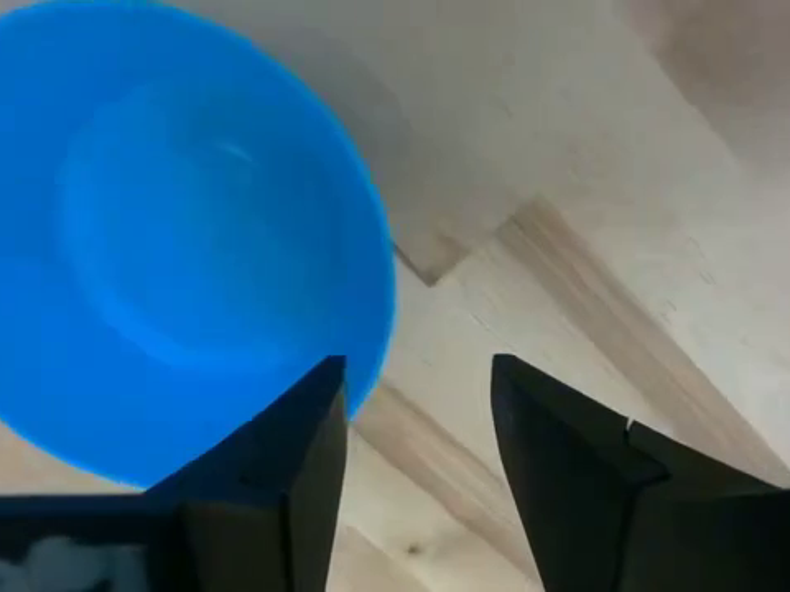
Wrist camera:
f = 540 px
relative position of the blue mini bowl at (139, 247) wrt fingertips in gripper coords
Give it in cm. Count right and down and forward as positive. -8.8, -0.9, 7.0
